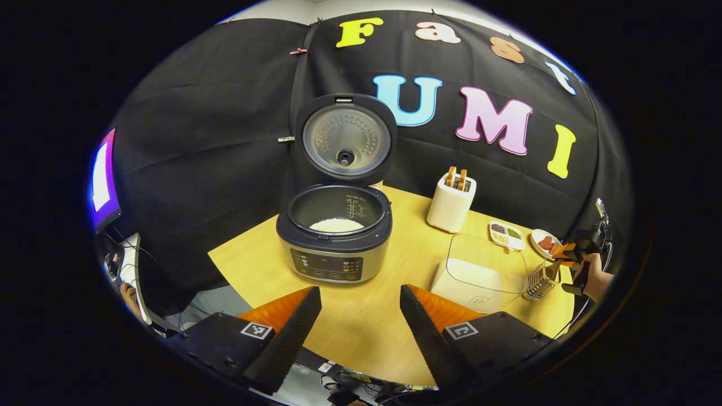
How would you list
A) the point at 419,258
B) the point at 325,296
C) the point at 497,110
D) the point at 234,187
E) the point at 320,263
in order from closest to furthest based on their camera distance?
the point at 320,263 < the point at 325,296 < the point at 419,258 < the point at 497,110 < the point at 234,187

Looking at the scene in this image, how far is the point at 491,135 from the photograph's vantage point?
57.0 cm

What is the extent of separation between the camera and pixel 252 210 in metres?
0.85

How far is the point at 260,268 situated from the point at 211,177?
1.930 feet

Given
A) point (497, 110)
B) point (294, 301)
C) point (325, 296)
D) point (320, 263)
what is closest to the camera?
point (294, 301)

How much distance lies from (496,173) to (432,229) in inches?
17.86

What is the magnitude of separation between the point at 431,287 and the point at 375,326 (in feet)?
0.51

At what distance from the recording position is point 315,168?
0.43m

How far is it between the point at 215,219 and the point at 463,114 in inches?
49.73

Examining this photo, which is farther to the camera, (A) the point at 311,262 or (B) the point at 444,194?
(B) the point at 444,194

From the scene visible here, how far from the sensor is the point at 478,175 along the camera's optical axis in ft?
2.20

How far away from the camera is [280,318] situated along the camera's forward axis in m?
0.08

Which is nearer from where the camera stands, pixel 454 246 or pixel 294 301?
pixel 294 301

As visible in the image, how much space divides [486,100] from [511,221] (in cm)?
66.1

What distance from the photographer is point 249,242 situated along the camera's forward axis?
0.43 m

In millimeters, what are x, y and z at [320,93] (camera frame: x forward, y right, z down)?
(795, -231, -703)

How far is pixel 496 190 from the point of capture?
0.66 metres

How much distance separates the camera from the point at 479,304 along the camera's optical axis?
25.2cm

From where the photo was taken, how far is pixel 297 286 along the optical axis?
0.33 meters

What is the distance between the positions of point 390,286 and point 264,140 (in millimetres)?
939

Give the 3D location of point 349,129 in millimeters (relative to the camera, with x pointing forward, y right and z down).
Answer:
(356, -27, -185)

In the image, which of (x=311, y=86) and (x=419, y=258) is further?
(x=311, y=86)

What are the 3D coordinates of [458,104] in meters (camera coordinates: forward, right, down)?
(0.573, 0.415, -0.494)
